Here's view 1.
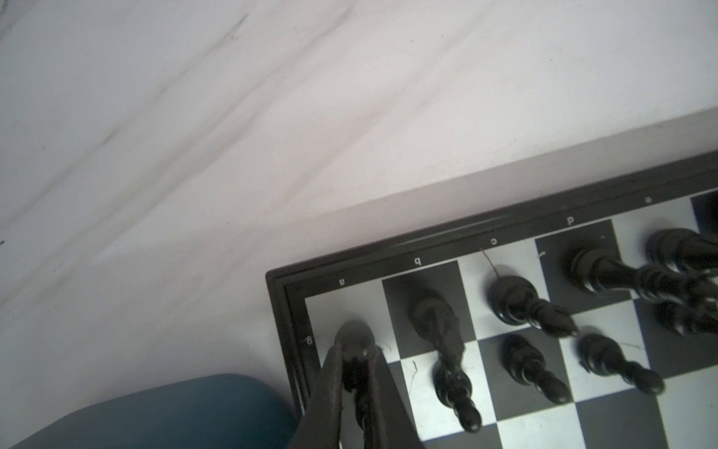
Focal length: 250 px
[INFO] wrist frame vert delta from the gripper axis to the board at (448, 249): up: 24 millimetres
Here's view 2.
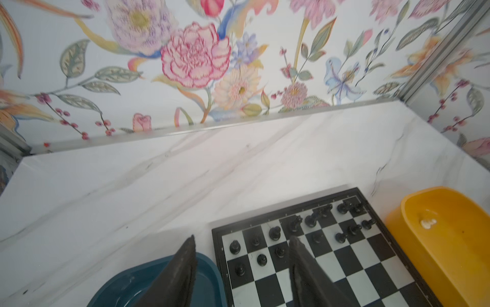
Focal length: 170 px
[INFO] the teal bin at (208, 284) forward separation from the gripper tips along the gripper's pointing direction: 90 millimetres
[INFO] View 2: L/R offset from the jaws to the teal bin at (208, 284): left: 51 millimetres
